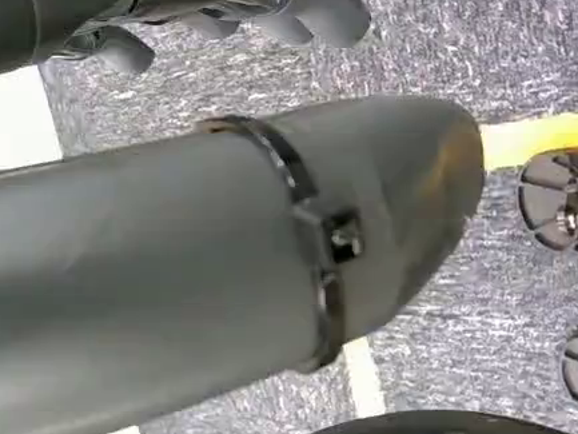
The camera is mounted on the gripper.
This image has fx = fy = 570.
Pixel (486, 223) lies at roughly 63.4 centimeters from the camera.
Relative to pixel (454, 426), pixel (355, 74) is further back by 49.8 centimeters.
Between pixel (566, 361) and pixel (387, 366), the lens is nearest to pixel (566, 361).
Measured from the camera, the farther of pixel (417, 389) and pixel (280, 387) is pixel (280, 387).
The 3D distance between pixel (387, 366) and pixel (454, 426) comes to 64.0 centimeters.
